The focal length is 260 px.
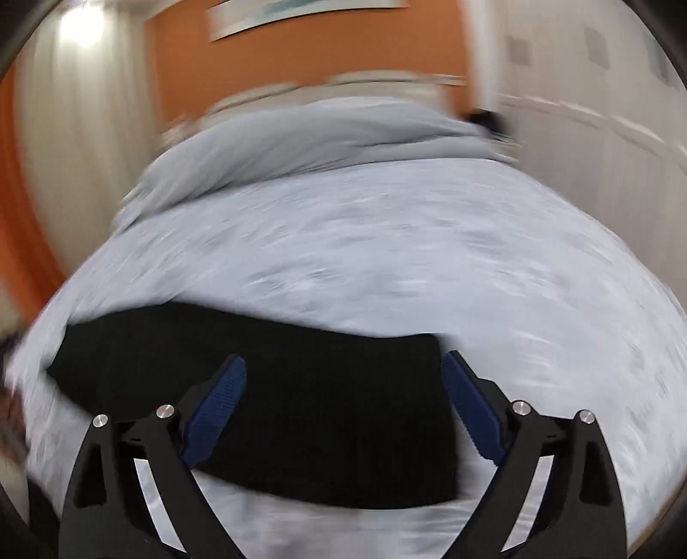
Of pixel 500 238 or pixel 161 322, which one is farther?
pixel 500 238

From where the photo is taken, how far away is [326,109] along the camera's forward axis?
0.822m

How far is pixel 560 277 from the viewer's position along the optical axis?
1.018 ft

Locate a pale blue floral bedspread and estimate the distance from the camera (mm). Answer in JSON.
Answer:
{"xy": [387, 241], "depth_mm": 446}

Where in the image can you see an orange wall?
[301, 52]

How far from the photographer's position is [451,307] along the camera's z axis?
0.999ft

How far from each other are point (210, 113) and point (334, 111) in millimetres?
1335

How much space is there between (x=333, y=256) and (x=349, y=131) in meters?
0.647

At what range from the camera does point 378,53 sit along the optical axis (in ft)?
4.581

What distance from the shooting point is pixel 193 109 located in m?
1.649

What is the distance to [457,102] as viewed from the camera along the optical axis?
63.44 inches

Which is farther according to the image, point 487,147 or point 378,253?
point 487,147

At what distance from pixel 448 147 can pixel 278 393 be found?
1.052 metres

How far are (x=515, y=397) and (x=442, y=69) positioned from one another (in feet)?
7.286

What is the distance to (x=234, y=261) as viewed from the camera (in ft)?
1.500

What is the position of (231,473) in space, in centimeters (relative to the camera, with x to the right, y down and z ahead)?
(-9.8, 17.1, 17.2)

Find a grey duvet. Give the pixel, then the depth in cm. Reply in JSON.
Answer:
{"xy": [301, 133], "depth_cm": 81.0}

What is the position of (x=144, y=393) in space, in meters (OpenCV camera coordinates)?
(-0.241, 0.139, 0.233)

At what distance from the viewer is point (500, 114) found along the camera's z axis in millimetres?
1453

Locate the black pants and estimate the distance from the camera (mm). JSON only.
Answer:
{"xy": [301, 387], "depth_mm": 242}

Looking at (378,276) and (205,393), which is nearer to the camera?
(205,393)
